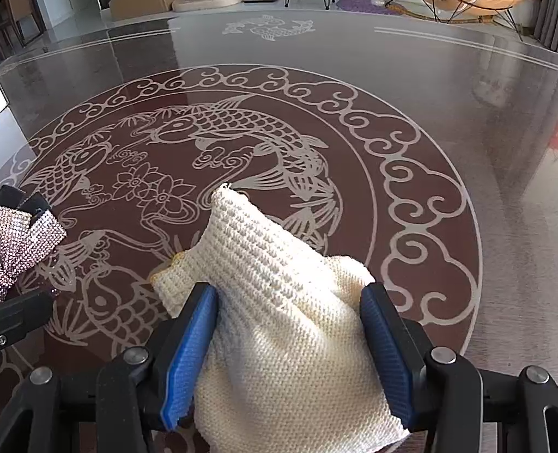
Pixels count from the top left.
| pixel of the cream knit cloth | (280, 322) |
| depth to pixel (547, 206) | 0.16m. |
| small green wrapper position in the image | Not in this picture. |
